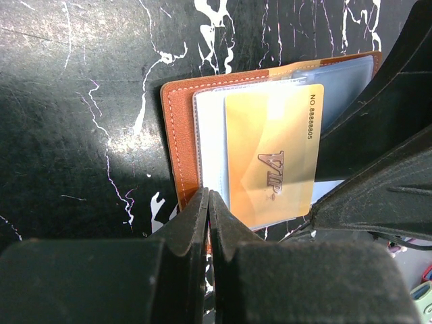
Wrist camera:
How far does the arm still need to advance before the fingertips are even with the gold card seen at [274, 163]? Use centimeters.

About 1.7 cm, forward only.

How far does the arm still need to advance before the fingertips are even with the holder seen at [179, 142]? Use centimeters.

About 1.2 cm, forward only.

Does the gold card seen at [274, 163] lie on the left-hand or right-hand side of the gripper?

Should be right.

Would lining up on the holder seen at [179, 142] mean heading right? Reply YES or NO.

NO

